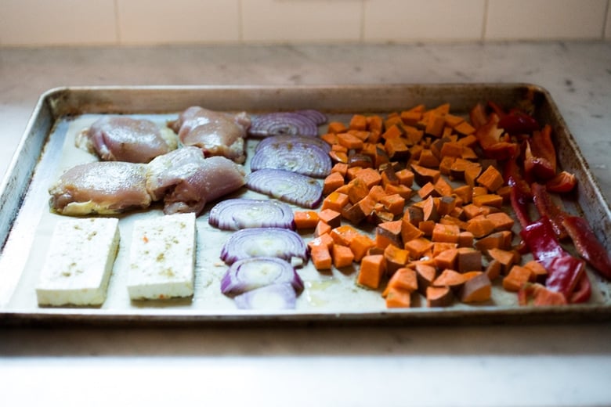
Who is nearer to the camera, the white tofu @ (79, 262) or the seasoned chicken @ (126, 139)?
the white tofu

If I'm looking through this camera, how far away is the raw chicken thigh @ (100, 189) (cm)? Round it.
~94cm

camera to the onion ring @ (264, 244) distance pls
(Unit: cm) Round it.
~89cm

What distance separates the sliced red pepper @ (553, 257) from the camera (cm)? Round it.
~87cm

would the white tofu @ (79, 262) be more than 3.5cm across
yes

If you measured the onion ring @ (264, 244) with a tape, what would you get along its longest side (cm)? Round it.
~7cm

